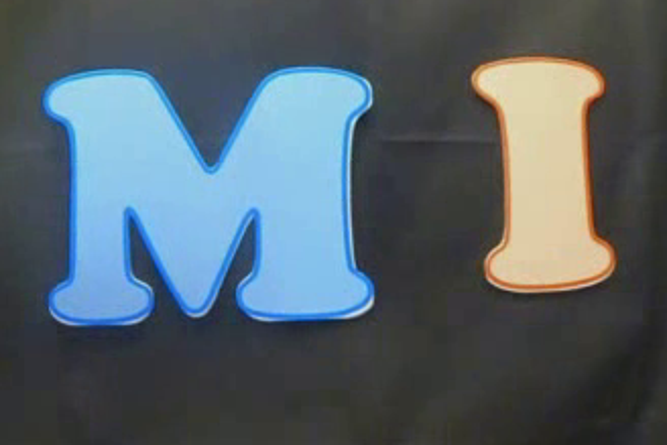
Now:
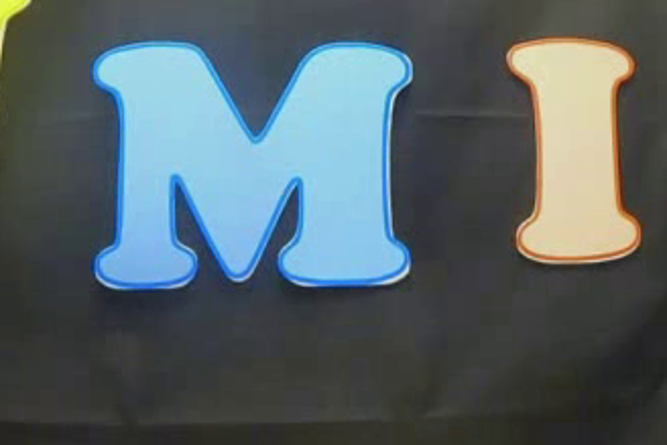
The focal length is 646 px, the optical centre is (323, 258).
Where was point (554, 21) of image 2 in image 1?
[520, 39]
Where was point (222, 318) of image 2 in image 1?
[179, 354]
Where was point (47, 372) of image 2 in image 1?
[4, 410]
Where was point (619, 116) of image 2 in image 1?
[590, 137]
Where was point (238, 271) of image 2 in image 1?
[196, 306]
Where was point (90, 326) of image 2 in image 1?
[46, 362]
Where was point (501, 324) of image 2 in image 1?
[469, 356]
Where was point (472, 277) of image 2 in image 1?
[439, 308]
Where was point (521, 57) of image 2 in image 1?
[487, 78]
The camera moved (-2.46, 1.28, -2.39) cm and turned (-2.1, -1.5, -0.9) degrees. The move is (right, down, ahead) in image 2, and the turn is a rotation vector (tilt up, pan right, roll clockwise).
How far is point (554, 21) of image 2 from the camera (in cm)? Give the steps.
Match in image 1: (520, 39)
Lens distortion: too large to triangulate
Depth by eye ≈ 66.6 cm
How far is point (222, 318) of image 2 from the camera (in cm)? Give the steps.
Match in image 1: (179, 354)
Lens distortion: too large to triangulate
Depth by eye ≈ 65.8 cm
